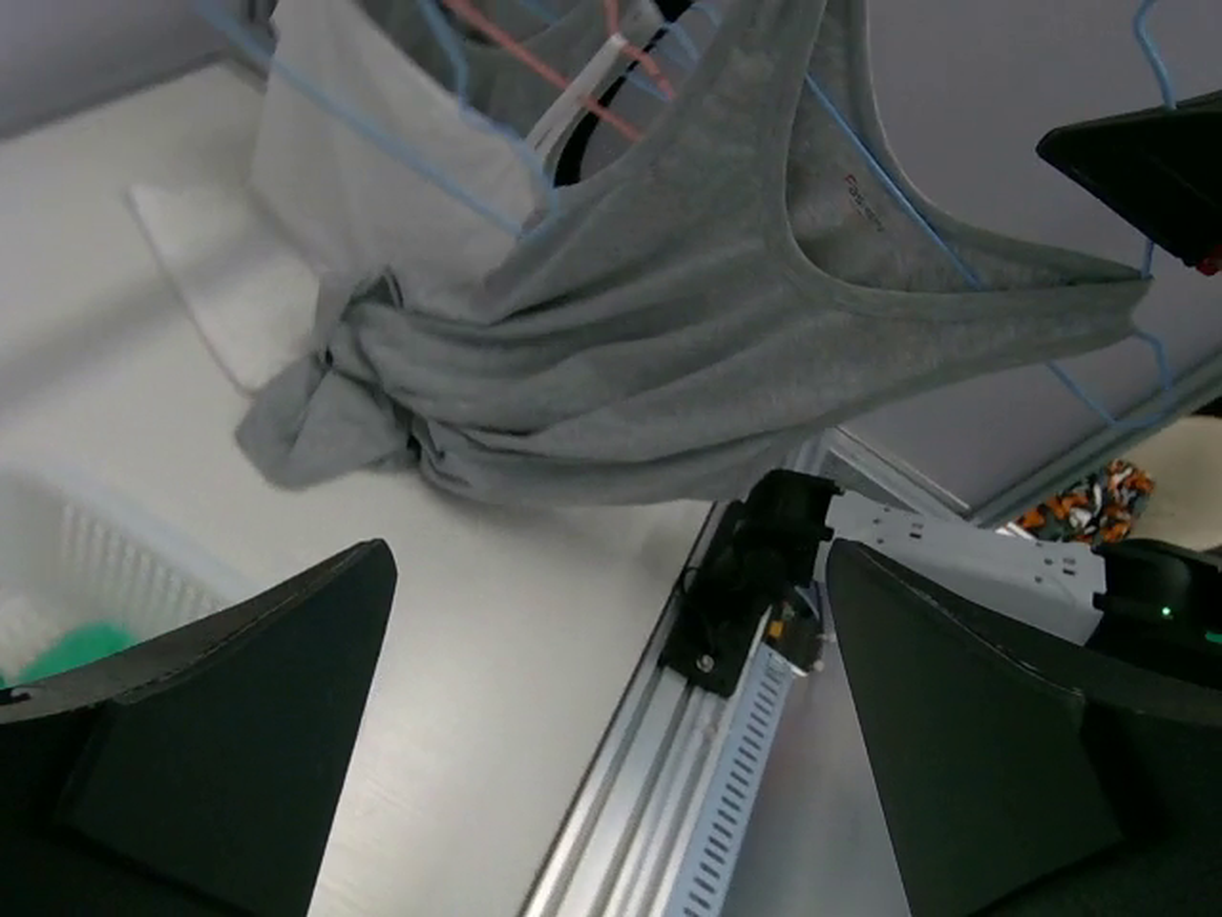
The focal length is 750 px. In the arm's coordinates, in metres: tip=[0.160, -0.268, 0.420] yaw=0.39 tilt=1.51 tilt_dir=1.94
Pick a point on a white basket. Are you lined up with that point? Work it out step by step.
White basket: pixel (86, 558)
Where the gripper would land, going straight down: (359, 856)
Gap right in the image ≈ -0.191 m
Gap up in the image ≈ 0.138 m
Image right, in the arm's axes = (cos(yaw), sin(yaw)) = (cos(0.39), sin(0.39)) = (0.925, 0.380)
Image up, in the arm's axes = (-sin(yaw), cos(yaw)) = (-0.380, 0.925)
Move = gap right · image right + gap up · image up = -0.191 · (0.925, 0.380) + 0.138 · (-0.380, 0.925) = (-0.229, 0.055) m
New position = tip + move = (0.160, -0.268) + (-0.229, 0.055) = (-0.069, -0.213) m
Length of the move = √((-0.229)² + 0.055²) = 0.236 m
Lined up (within 0.02 m)? 0.236 ≥ 0.02, so no
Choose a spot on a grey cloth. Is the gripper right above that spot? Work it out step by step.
Grey cloth: pixel (722, 297)
Where the gripper would land, going straight down: (359, 856)
Gap right in the image ≈ 0.139 m
Gap up in the image ≈ 0.300 m
Image right, in the arm's axes = (cos(yaw), sin(yaw)) = (cos(0.39), sin(0.39)) = (0.925, 0.380)
Image up, in the arm's axes = (-sin(yaw), cos(yaw)) = (-0.380, 0.925)
Move = gap right · image right + gap up · image up = 0.139 · (0.925, 0.380) + 0.300 · (-0.380, 0.925) = (0.015, 0.330) m
New position = tip + move = (0.160, -0.268) + (0.015, 0.330) = (0.175, 0.062) m
Length of the move = √(0.015² + 0.330²) = 0.330 m
Lined up (within 0.02 m)? 0.330 ≥ 0.02, so no
